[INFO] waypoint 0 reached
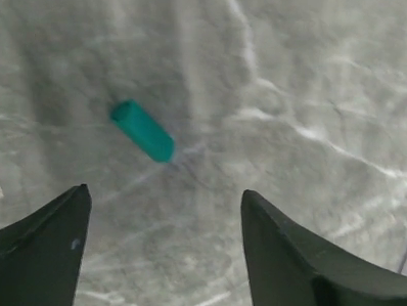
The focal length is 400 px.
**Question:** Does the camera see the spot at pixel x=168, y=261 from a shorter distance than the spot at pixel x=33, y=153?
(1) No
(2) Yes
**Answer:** (1) No

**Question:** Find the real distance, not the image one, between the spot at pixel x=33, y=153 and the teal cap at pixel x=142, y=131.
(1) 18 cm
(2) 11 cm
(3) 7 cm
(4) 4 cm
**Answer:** (4) 4 cm

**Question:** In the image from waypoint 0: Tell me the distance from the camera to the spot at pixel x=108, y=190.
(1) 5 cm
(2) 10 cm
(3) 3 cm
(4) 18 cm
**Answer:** (4) 18 cm

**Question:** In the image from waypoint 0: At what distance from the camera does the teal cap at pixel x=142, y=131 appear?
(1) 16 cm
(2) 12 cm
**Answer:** (1) 16 cm

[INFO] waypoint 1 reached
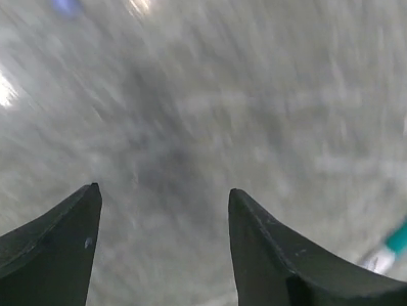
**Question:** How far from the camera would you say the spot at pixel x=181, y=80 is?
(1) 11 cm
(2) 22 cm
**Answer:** (2) 22 cm

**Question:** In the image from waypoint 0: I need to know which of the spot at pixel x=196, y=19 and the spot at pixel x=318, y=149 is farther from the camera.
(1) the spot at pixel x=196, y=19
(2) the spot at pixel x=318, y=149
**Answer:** (2) the spot at pixel x=318, y=149

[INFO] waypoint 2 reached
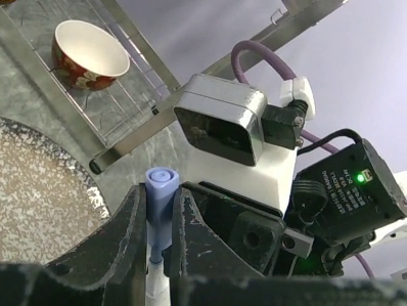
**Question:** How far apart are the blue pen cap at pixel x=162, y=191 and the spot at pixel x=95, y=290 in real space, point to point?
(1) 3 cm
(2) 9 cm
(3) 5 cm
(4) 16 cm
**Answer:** (2) 9 cm

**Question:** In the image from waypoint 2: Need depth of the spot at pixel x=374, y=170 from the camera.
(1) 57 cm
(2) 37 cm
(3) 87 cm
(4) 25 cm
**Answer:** (4) 25 cm

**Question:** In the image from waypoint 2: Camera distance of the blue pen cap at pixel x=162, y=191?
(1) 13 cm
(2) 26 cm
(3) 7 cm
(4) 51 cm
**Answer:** (1) 13 cm

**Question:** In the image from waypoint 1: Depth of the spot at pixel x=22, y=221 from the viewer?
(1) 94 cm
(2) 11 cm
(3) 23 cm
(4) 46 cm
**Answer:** (3) 23 cm

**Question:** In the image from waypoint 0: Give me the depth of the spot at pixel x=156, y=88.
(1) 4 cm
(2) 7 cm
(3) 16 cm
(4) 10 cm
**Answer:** (3) 16 cm

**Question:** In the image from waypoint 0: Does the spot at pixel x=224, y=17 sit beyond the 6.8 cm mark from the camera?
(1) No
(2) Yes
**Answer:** (2) Yes

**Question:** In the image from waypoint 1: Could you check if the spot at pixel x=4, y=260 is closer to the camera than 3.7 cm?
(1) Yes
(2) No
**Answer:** (2) No

